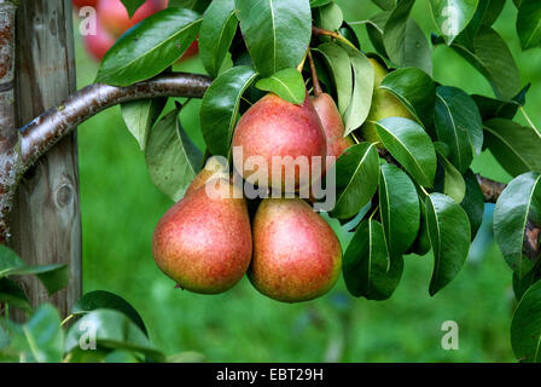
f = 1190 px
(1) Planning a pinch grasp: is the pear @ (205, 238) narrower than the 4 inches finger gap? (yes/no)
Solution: yes
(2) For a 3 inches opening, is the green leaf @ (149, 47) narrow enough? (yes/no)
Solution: yes
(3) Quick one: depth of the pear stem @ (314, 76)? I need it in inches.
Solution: approx. 33.9 inches
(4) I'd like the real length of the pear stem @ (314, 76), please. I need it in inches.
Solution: approx. 1.4 inches
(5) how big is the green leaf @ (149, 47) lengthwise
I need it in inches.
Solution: approx. 3.5 inches
